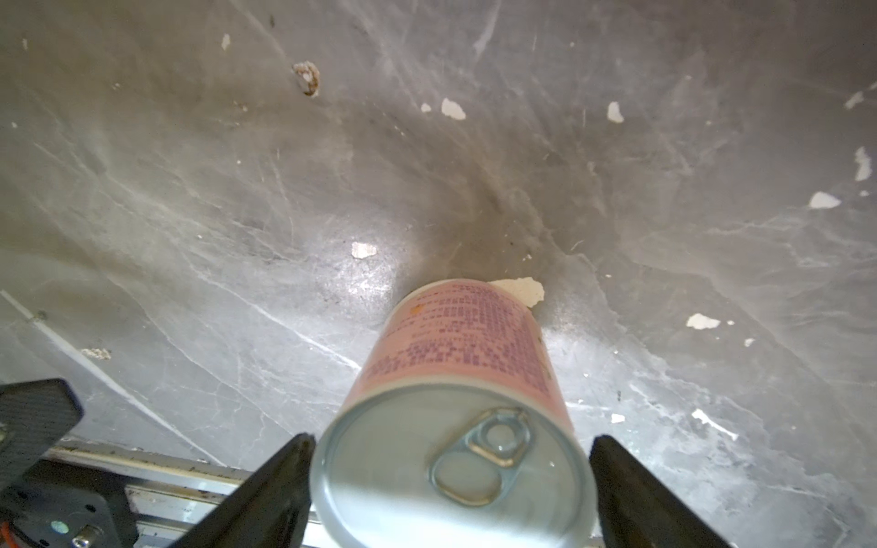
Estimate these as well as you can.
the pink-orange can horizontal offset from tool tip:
1mm right
